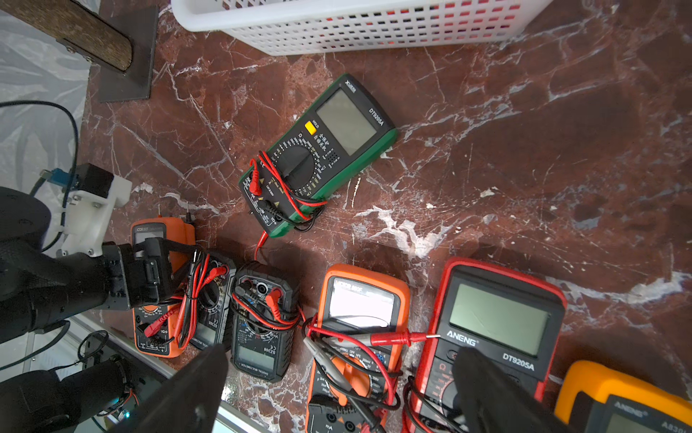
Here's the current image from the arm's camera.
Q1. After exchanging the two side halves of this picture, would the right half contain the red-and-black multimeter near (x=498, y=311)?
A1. no

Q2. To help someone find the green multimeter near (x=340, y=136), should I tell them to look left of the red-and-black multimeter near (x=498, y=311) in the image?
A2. yes

